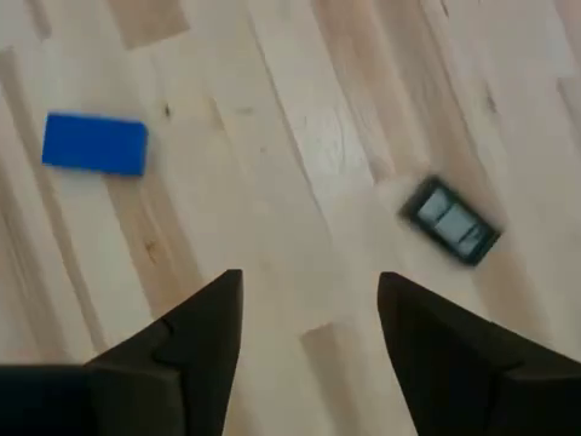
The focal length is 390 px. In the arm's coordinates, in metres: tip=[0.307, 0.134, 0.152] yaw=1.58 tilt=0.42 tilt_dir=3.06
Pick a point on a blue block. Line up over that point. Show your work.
Blue block: at (90, 143)
Going straight down, the gripper lands at: (280, 259)
Gap right in the picture ≈ -0.125 m
Gap up in the picture ≈ 0.075 m
Picture right, in the arm's axes = (cos(yaw), sin(yaw)) = (cos(1.58), sin(1.58)) = (-0.009, 1.000)
Picture up, in the arm's axes = (-sin(yaw), cos(yaw)) = (-1.000, -0.009)
Move = gap right × picture right + gap up × picture up = -0.125 × (-0.009, 1.000) + 0.075 × (-1.000, -0.009) = (-0.074, -0.126) m
New position = tip + move = (0.307, 0.134) + (-0.074, -0.126) = (0.233, 0.008) m
Distance to move = √((-0.074)² + (-0.126)²) = 0.146 m
Lined up before the move (within 0.02 m)? 0.146 ≥ 0.02, so no
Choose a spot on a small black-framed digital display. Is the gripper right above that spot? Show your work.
Small black-framed digital display: at (437, 211)
Going straight down, the gripper lands at: (280, 259)
Gap right in the picture ≈ 0.107 m
Gap up in the picture ≈ 0.034 m
Picture right, in the arm's axes = (cos(yaw), sin(yaw)) = (cos(1.58), sin(1.58)) = (-0.009, 1.000)
Picture up, in the arm's axes = (-sin(yaw), cos(yaw)) = (-1.000, -0.009)
Move = gap right × picture right + gap up × picture up = 0.107 × (-0.009, 1.000) + 0.034 × (-1.000, -0.009) = (-0.035, 0.107) m
New position = tip + move = (0.307, 0.134) + (-0.035, 0.107) = (0.272, 0.241) m
Distance to move = √((-0.035)² + 0.107²) = 0.113 m
Lined up (within 0.02 m)? 0.113 ≥ 0.02, so no
